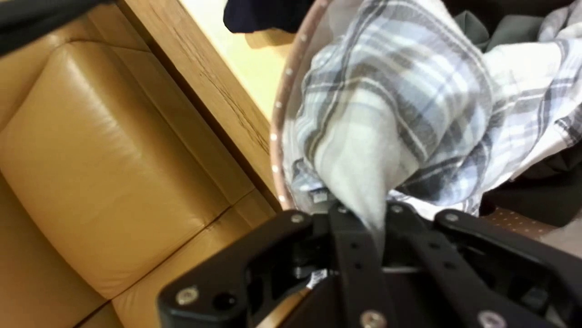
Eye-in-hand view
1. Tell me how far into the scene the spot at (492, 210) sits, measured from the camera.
508mm or so.
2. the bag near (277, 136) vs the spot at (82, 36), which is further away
That's the spot at (82, 36).
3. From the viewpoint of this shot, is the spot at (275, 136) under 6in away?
no
